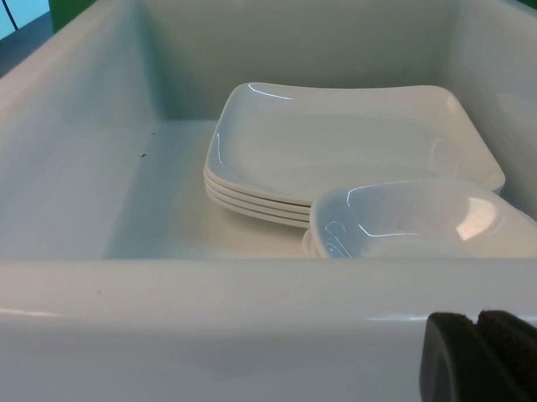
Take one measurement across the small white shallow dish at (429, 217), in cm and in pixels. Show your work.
True size ≈ 12.1 cm
Edge pixels: (311, 217), (529, 218)
Size in the image = √((529 - 311)² + (218 - 217)²) = 218 px
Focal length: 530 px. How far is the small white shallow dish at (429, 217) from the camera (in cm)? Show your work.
Depth = focal length × true size / size in the image = 530 × 12.1 / 218 = 29.4 cm
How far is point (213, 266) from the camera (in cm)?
16.1
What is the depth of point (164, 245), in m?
0.40
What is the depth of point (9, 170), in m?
0.28
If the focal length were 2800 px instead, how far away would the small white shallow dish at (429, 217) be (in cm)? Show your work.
Depth = focal length × true size / size in the image = 2800 × 12.1 / 218 = 155.4 cm
